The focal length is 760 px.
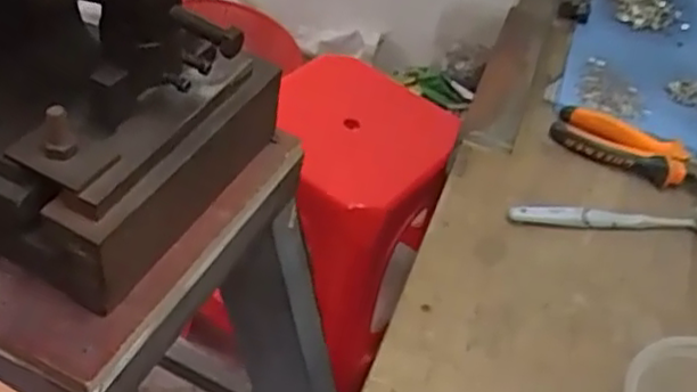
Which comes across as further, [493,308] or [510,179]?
[510,179]

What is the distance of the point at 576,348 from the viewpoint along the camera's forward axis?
0.525m

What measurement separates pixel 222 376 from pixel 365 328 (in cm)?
21.2

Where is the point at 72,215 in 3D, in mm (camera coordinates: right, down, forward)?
(-176, 13, 481)

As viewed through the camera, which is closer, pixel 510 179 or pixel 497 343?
pixel 497 343

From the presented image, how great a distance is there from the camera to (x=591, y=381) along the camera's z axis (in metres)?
0.506

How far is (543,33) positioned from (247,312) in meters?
0.438

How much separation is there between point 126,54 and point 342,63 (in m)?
0.688

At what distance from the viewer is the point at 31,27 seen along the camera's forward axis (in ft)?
1.474

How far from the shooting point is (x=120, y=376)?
20.81 inches

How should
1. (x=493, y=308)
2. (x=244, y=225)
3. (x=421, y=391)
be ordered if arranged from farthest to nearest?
(x=244, y=225) > (x=493, y=308) > (x=421, y=391)

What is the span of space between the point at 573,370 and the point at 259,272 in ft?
1.192

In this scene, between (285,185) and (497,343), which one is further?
(285,185)

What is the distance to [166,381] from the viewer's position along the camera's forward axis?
1.161 m

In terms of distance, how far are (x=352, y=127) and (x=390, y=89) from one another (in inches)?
3.42

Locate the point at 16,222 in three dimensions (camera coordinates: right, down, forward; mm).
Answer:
(-217, 18, 495)

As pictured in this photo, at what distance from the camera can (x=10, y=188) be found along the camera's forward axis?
1.604ft

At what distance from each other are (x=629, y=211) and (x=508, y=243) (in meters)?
0.116

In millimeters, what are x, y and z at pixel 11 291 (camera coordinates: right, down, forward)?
(-231, 65, 520)

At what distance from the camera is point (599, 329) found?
0.540 metres

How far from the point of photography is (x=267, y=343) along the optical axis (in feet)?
2.842

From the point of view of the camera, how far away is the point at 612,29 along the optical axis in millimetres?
815

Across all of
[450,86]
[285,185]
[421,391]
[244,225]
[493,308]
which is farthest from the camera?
[450,86]
